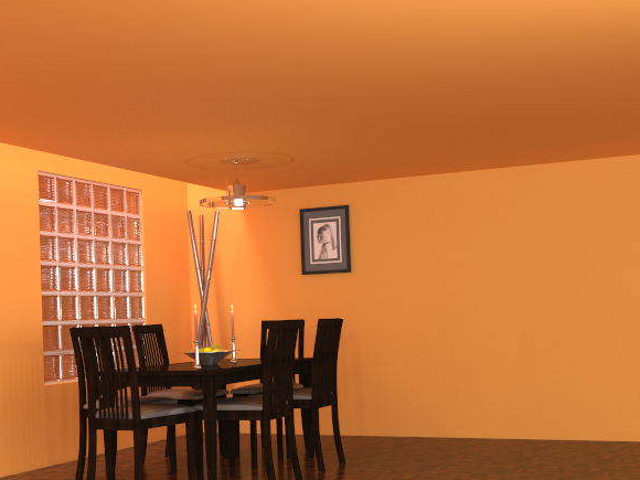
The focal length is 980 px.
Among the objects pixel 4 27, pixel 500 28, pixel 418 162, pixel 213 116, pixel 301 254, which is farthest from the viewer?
pixel 301 254

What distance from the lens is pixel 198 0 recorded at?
9.22ft

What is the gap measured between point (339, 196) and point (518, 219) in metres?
1.23

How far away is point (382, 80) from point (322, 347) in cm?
184

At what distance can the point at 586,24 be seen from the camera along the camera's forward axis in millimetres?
3221

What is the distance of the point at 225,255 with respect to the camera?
704 cm

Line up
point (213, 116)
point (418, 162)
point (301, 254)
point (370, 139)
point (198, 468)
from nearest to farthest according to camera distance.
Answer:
1. point (213, 116)
2. point (198, 468)
3. point (370, 139)
4. point (418, 162)
5. point (301, 254)

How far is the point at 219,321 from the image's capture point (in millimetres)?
7028

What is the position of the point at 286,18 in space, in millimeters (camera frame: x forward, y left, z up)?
(3011, 103, 669)

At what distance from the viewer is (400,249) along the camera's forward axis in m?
6.52

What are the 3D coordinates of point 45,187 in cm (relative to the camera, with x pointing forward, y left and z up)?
(574, 161, 31)

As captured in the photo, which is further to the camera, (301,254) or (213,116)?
(301,254)

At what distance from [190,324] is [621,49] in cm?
429

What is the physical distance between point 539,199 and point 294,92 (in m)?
2.67

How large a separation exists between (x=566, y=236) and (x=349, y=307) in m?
1.50

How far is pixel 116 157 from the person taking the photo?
17.4 feet

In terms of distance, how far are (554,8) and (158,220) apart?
4.23 metres

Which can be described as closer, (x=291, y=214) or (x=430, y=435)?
(x=430, y=435)

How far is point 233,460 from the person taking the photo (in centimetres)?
498

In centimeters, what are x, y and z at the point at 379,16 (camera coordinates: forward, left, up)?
(303, -18, 68)

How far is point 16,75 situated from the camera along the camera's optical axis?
3.54 meters

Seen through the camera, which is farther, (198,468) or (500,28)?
(198,468)

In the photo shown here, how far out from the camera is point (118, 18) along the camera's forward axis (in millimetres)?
2936
